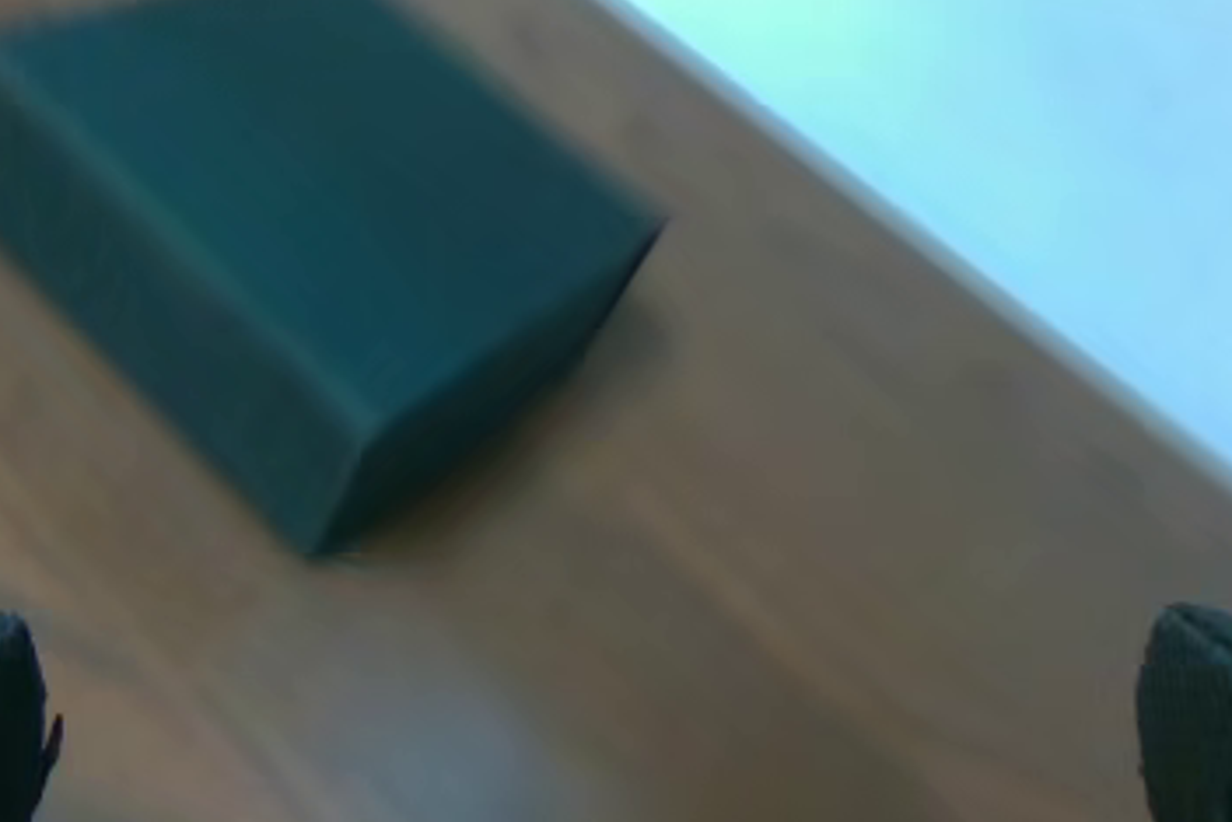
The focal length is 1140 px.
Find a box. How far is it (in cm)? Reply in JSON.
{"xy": [292, 215], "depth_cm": 38.0}
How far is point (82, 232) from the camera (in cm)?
38.1
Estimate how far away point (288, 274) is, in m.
0.36
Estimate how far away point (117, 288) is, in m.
0.38
